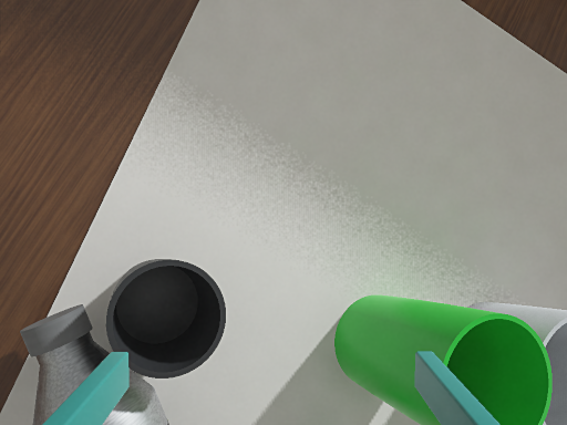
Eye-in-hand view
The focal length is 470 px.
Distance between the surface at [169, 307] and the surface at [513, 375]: 194 millimetres
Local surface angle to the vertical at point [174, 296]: 90 deg
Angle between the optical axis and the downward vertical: 20 deg
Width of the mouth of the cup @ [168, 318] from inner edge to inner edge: 48 millimetres
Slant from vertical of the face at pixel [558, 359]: 2 deg
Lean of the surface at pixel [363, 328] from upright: 2 deg
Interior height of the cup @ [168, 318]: 60 millimetres
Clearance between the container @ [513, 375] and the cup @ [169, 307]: 91 millimetres
